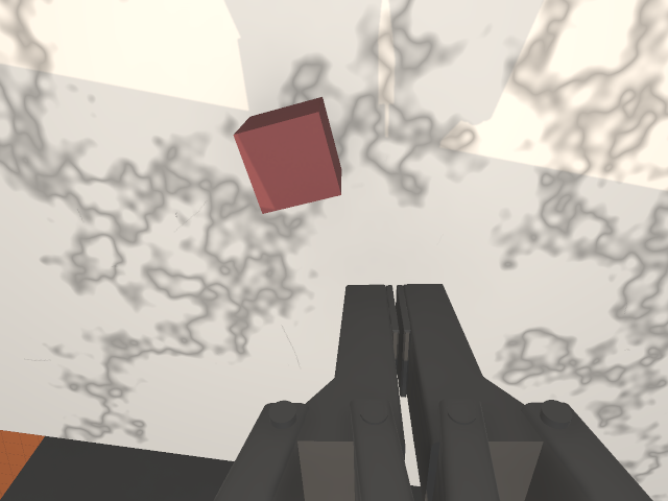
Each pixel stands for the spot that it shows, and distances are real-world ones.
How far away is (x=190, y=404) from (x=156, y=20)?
0.424 feet

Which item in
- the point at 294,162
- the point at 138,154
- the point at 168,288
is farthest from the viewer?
the point at 168,288

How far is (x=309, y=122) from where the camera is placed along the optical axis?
0.095 meters

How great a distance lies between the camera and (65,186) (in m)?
0.125

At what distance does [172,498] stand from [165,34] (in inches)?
17.49

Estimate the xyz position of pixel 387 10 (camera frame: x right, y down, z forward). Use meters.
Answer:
(0.013, -0.056, 0.102)

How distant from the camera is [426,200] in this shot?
4.91 inches

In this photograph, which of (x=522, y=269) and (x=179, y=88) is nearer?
(x=179, y=88)

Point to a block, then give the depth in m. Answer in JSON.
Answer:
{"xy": [290, 156], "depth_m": 0.099}

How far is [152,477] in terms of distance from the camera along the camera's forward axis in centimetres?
43.5

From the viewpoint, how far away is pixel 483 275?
0.446 ft

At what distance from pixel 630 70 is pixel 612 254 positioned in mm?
52

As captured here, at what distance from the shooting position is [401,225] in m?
0.129

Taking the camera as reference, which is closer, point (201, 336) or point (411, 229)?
point (411, 229)

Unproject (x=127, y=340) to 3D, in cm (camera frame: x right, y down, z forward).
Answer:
(-7.1, 3.1, 15.1)

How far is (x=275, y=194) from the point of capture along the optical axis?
104 mm

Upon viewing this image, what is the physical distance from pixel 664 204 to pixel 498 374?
0.243ft

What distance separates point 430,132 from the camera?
0.379ft
